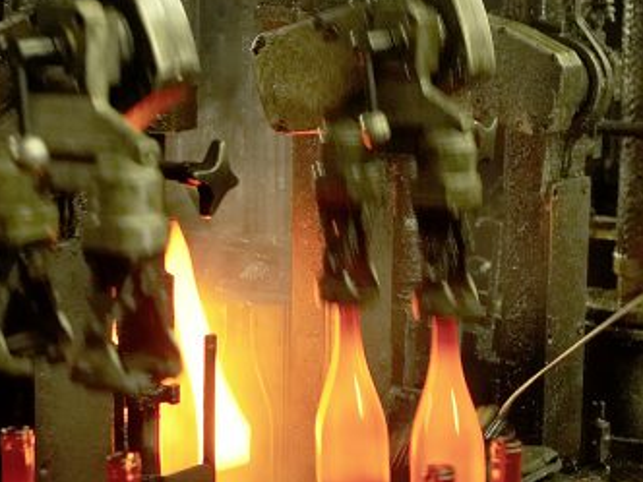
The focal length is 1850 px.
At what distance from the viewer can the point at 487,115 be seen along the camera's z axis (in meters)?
3.23

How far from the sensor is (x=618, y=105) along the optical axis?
3.90 metres

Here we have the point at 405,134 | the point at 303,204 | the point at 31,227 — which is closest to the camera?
the point at 31,227

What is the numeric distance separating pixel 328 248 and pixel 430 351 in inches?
30.9

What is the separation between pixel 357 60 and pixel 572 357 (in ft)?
4.78

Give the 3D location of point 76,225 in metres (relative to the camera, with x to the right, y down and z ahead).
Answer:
(-0.34, -0.02, 2.65)

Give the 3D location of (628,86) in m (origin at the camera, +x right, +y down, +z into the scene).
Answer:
(0.64, -0.33, 3.86)

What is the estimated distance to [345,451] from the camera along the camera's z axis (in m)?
3.13

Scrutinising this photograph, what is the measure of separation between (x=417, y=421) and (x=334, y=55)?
2.79 feet

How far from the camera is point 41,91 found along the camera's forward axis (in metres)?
1.99

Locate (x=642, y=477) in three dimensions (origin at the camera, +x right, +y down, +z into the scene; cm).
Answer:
(64, 48, 367)

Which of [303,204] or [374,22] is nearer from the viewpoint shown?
[374,22]

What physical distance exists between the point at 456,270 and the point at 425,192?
0.11 m

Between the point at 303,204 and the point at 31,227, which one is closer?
the point at 31,227

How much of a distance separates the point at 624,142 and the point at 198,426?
4.63 feet

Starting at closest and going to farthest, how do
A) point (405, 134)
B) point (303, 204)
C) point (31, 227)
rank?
point (31, 227)
point (405, 134)
point (303, 204)

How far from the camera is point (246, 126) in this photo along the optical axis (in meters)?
5.45

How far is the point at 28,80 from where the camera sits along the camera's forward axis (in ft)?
6.52

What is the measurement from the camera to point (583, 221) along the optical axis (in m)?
3.59

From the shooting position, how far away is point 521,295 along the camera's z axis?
3.58 m

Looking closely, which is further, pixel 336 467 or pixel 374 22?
pixel 336 467

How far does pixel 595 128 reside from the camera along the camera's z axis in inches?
136

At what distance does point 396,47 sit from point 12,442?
0.69 metres
